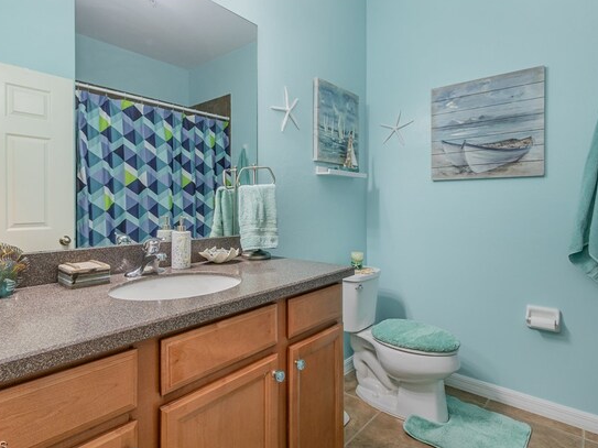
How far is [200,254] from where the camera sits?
148 cm

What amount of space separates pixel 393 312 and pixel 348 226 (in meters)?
0.71

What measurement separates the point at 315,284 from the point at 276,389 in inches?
13.8

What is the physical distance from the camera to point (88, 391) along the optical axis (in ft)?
2.07

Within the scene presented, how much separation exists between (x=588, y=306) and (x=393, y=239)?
1.09 metres

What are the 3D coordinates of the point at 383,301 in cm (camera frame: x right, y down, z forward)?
(61, 56, 256)

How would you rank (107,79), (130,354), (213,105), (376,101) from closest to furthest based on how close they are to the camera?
1. (130,354)
2. (107,79)
3. (213,105)
4. (376,101)

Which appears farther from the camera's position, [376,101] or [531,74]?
[376,101]

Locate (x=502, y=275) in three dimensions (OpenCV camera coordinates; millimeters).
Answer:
(1185, 303, 2085)

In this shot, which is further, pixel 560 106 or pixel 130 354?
pixel 560 106

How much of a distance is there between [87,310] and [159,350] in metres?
0.19

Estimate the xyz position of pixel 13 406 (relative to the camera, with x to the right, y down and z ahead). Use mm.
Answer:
(-457, 293, 536)

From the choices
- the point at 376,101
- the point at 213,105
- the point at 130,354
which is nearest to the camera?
the point at 130,354

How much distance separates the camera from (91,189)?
3.83ft

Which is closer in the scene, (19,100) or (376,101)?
(19,100)

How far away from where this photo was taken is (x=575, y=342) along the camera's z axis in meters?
1.89

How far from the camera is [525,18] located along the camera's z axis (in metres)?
1.99

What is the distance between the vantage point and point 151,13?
4.45 feet

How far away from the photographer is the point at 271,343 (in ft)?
3.46

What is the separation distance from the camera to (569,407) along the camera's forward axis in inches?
75.4

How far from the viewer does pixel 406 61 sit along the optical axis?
2.40 metres

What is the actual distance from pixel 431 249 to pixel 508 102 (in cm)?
96

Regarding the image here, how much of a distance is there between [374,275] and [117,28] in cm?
179
